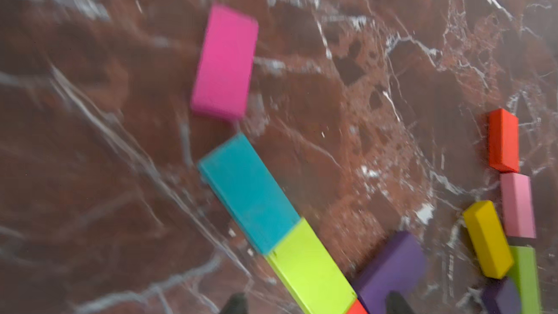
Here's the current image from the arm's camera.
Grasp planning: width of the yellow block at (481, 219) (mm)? Something like 32 mm.
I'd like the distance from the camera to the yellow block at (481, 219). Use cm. Somewhere near 25.7 cm.
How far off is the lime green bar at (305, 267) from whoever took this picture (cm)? Roughly 16.9 cm.
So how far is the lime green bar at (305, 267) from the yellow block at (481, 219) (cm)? I get 17.9 cm.
